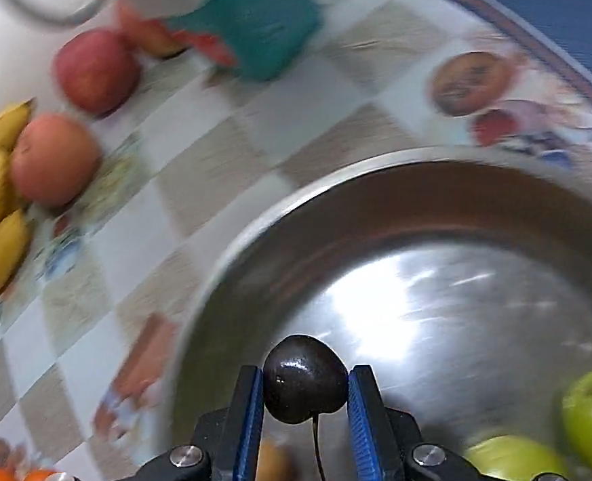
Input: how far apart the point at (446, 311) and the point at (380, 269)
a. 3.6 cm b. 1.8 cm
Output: a. 3.6 cm
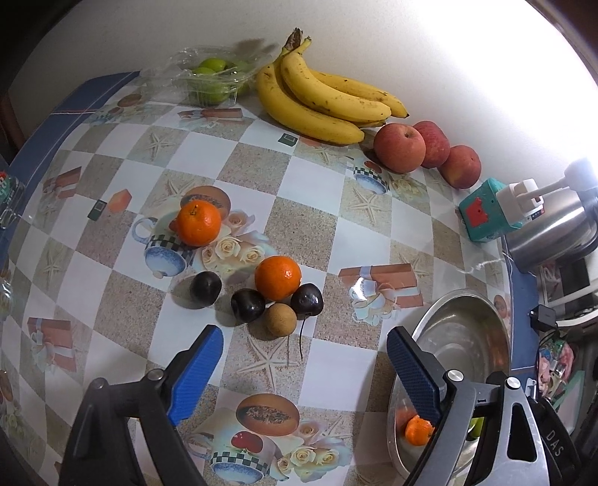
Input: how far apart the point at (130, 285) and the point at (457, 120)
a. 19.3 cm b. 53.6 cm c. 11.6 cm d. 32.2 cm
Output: b. 53.6 cm
